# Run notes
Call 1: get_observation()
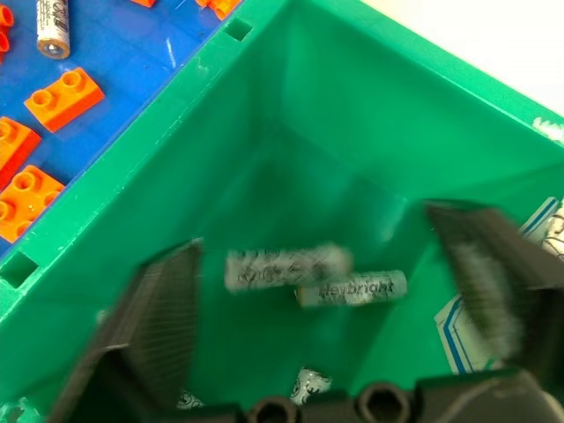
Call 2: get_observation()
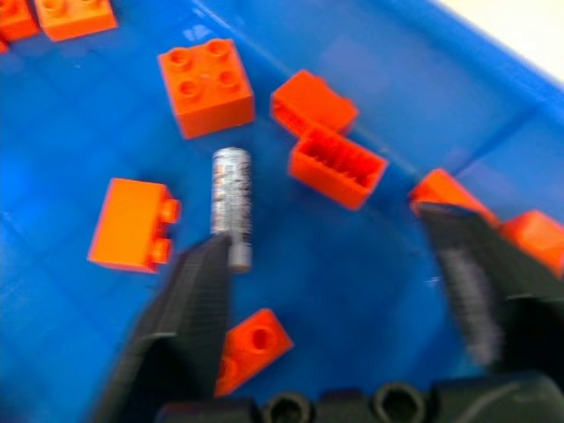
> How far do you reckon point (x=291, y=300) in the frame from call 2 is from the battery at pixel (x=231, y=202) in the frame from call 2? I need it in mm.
Approx. 42 mm
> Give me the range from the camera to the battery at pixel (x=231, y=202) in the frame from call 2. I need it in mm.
Approx. 128 mm
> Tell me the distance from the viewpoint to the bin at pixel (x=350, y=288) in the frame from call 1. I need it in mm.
Approx. 157 mm
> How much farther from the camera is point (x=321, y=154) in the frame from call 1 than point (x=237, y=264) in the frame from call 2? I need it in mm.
63 mm
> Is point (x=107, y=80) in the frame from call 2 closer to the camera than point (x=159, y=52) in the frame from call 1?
Yes
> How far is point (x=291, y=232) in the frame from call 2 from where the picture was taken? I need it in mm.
Approx. 137 mm
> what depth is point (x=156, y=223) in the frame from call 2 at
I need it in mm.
Approx. 125 mm
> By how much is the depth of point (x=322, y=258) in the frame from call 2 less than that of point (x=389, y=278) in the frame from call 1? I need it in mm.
26 mm
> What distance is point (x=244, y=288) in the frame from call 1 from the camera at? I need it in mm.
Approx. 157 mm
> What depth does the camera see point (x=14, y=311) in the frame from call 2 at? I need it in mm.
Approx. 124 mm
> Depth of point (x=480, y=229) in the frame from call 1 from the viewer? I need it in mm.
Approx. 74 mm
